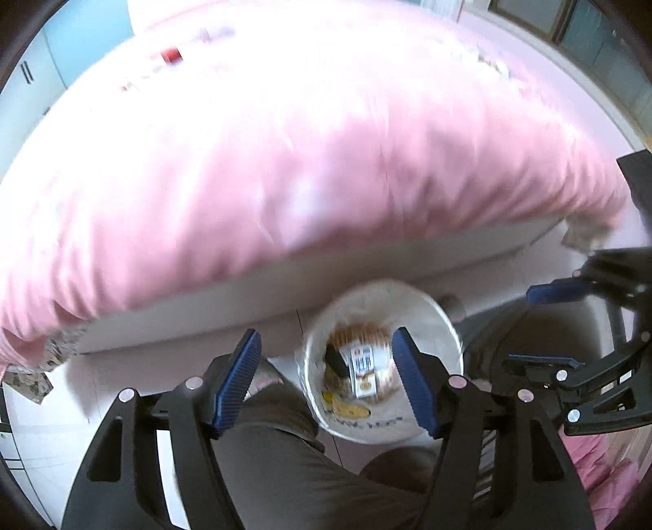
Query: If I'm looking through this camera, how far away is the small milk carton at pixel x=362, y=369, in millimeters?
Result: 520 mm
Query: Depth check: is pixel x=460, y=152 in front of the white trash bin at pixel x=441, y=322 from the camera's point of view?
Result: yes
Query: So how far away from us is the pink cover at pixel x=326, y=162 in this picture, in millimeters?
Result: 125 mm
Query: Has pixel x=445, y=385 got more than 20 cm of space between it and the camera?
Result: no
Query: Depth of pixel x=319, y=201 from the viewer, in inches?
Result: 5.1 in
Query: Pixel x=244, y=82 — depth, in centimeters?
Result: 14.0 cm
